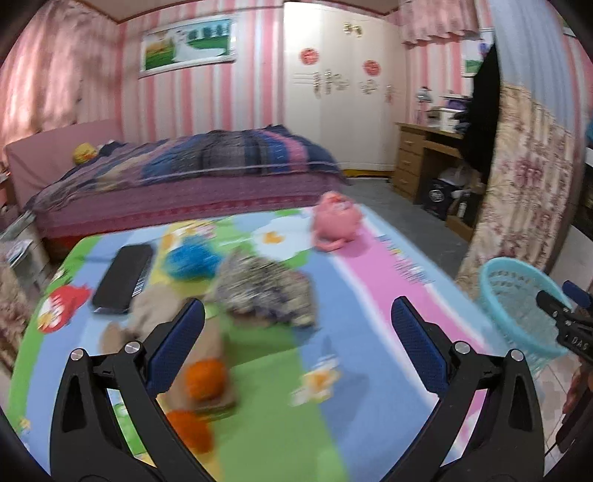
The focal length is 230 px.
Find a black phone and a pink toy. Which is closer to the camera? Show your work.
Black phone: pixel (122, 281), depth ≈ 26.3 cm
Pink toy: pixel (336, 221), depth ≈ 36.5 cm
Comparison: 26.3 < 36.5
Answer: black phone
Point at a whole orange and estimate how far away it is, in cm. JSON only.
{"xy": [206, 375], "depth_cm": 15.8}
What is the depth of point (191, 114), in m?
2.412
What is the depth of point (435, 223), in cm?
161.5
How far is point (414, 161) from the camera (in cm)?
184.9
